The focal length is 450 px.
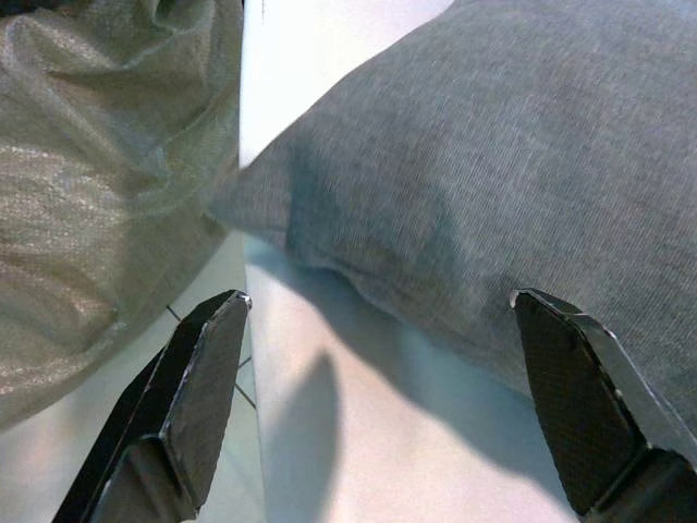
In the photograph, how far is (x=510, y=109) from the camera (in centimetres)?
13.8

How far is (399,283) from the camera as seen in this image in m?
0.151

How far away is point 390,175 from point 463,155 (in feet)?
0.078

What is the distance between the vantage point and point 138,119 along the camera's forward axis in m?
0.370

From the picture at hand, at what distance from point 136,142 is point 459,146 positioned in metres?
0.323

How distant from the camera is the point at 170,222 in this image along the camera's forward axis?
1.331 feet

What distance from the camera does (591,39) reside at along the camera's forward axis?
146 mm

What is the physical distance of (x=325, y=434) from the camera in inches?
6.89

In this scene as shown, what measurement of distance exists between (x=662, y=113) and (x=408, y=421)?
132 mm

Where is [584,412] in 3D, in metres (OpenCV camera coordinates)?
(0.042, 0.027, 0.080)

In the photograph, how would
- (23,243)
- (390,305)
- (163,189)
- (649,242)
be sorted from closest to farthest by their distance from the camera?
(649,242), (390,305), (23,243), (163,189)

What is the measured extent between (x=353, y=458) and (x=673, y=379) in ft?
0.356

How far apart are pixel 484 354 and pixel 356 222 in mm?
60

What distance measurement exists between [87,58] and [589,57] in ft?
1.114

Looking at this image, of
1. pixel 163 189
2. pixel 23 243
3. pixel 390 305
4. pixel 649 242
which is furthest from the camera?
pixel 163 189

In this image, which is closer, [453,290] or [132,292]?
[453,290]

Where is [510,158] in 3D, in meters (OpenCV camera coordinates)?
(0.047, -0.031, 0.132)

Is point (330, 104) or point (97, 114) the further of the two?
point (97, 114)

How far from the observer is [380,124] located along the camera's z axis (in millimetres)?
150

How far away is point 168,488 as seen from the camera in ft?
0.237

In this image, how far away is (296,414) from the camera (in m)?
0.180

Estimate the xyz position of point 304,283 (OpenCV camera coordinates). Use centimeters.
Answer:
(-2.0, 0.9, 19.0)

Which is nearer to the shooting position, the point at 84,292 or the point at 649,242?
the point at 649,242
